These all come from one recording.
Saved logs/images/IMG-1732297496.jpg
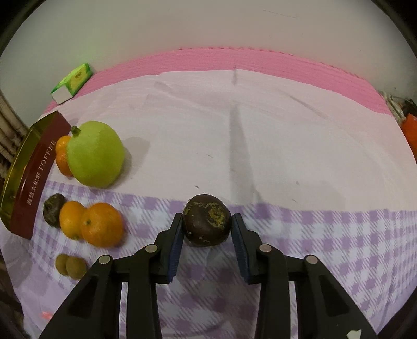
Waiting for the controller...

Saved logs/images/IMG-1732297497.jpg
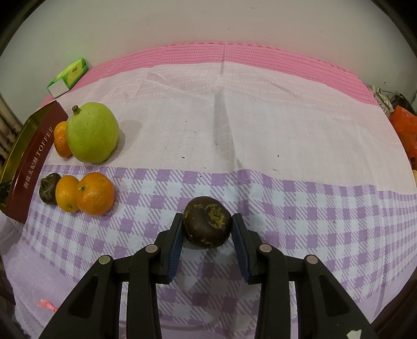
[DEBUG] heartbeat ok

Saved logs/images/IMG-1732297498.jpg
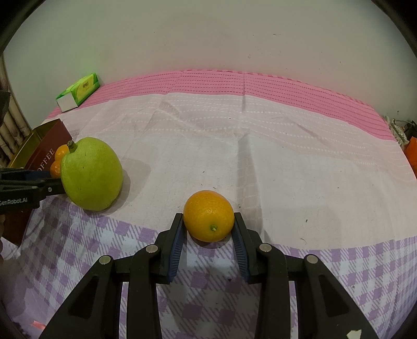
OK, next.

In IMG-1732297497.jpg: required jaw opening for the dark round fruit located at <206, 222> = 3 cm
